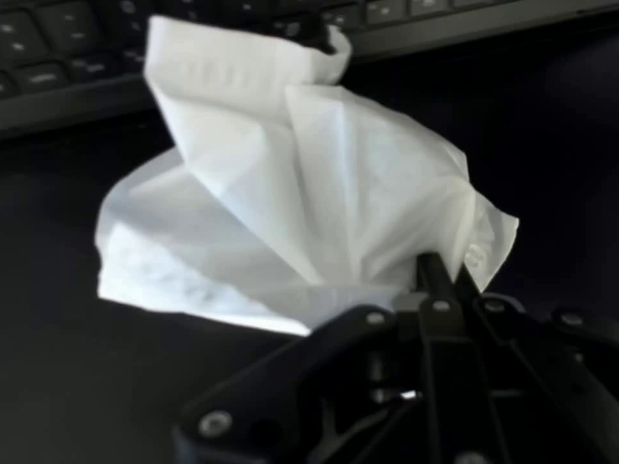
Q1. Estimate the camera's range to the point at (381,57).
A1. Maybe 20.1 centimeters.

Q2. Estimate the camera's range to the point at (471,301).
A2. Maybe 12.9 centimeters.

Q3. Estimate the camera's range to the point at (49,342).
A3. Maybe 21.5 centimeters.

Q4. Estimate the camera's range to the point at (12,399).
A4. Maybe 21.4 centimeters.

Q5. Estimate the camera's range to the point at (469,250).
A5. Maybe 16.3 centimeters.

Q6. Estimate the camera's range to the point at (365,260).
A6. Maybe 17.0 centimeters.

